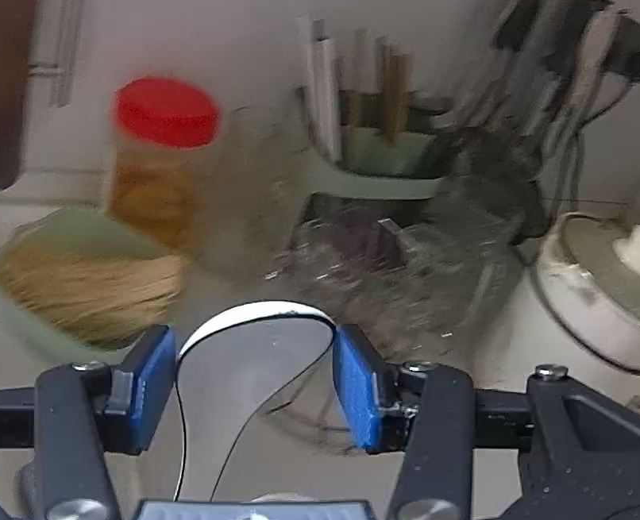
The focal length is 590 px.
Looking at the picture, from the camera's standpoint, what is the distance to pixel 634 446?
3.19 inches

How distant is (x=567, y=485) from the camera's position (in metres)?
0.068

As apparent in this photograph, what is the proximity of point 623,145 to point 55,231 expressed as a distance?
0.907 meters

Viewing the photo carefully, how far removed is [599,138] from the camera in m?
0.886

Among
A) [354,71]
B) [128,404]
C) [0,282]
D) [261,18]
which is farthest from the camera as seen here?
[354,71]

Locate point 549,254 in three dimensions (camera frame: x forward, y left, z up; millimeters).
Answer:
(509, -206, 2)

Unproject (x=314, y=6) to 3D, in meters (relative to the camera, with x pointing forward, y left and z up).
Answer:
(0.533, 0.002, 0.240)

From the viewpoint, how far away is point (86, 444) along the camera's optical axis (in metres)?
0.075

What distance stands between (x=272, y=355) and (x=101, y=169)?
0.468 m

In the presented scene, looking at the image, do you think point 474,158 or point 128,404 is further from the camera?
point 474,158

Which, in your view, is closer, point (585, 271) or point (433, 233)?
point (585, 271)

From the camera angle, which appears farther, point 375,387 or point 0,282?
point 0,282

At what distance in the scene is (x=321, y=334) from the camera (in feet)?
0.519

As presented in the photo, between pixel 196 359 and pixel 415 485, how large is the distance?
0.306 ft

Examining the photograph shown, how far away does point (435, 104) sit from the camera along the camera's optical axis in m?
0.628

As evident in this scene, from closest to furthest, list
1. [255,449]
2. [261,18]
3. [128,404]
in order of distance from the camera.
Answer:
1. [128,404]
2. [255,449]
3. [261,18]

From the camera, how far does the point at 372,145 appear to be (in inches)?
22.94

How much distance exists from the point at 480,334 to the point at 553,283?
17.6cm

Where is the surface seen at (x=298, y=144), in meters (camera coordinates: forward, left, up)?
(0.542, 0.020, 0.106)

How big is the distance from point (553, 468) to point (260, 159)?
468mm

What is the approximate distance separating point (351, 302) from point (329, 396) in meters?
0.084

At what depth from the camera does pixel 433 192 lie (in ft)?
1.974

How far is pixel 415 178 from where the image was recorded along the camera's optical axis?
588mm
